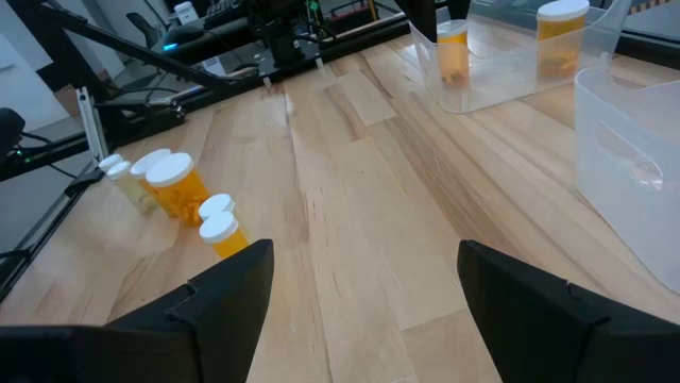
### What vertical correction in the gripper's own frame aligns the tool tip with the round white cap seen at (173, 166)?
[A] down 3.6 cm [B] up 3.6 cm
[A] down 3.6 cm

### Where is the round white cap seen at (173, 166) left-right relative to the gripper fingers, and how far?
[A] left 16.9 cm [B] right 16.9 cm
[A] left 16.9 cm

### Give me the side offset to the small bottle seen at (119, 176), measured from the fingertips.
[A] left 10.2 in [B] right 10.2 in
[A] left 10.2 in

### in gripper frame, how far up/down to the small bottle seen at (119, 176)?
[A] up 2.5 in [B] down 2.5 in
[B] down 2.5 in

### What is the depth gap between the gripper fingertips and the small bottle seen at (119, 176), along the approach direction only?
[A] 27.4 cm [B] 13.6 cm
[A] 27.4 cm

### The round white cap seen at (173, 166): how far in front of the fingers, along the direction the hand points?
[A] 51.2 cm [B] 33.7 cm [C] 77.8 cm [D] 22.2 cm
[D] 22.2 cm

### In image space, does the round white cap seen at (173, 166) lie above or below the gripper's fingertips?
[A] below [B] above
[B] above

